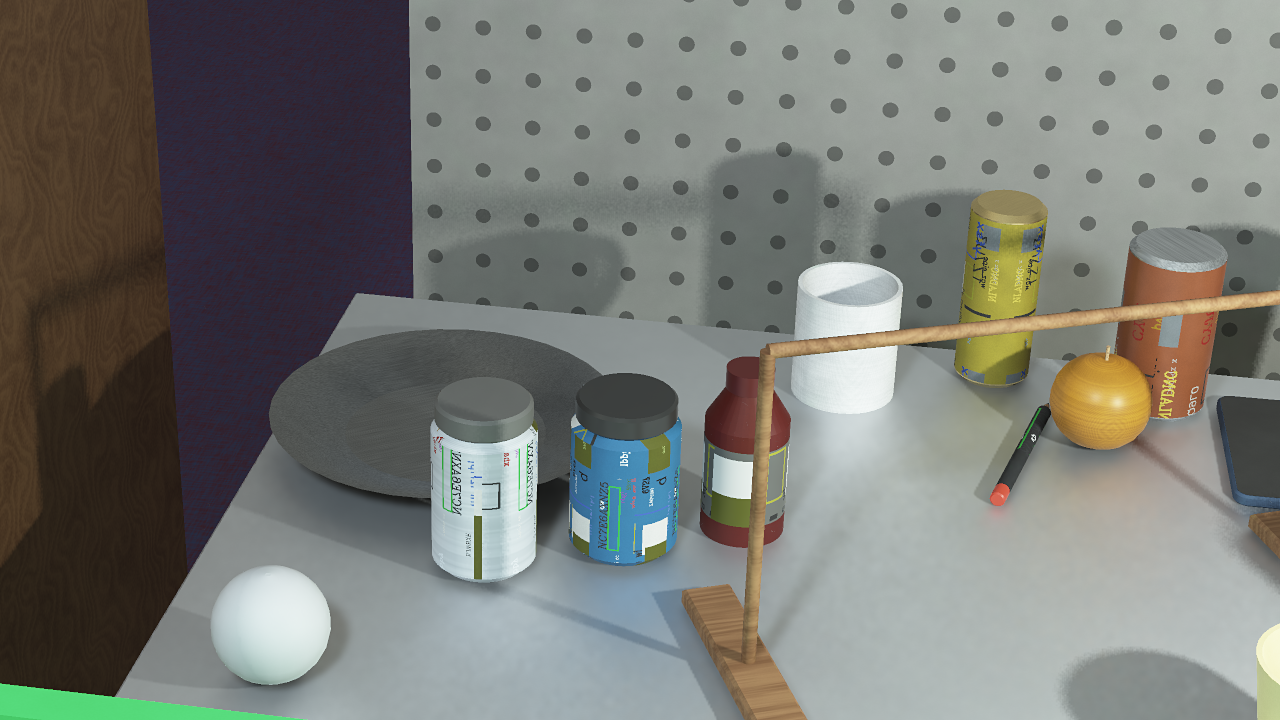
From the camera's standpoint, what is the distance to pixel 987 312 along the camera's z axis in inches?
63.31

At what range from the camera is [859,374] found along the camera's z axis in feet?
5.196

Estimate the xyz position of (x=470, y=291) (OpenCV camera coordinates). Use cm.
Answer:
(-14.6, -5.9, 198.1)

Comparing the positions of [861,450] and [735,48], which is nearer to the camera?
[861,450]

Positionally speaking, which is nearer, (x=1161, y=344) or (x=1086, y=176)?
(x=1161, y=344)

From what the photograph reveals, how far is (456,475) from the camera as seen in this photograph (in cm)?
135.7

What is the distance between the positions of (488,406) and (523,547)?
9.4 cm

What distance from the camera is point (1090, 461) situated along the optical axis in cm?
154.9

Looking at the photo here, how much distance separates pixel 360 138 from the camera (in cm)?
415.7

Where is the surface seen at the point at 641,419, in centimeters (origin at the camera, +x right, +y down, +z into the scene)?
(0.1, 3.5, 136.7)

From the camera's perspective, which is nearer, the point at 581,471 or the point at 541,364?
the point at 581,471

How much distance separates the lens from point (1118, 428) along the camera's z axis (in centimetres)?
153.1

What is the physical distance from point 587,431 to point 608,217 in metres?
0.570

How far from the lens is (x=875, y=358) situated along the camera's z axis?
1582mm

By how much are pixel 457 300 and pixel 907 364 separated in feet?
1.571

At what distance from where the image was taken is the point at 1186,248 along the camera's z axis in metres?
1.565

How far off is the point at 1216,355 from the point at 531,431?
2.505 ft

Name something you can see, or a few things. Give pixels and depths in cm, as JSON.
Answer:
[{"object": "plate", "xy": [390, 395], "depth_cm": 159.2}, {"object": "bottle", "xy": [736, 459], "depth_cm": 141.0}]
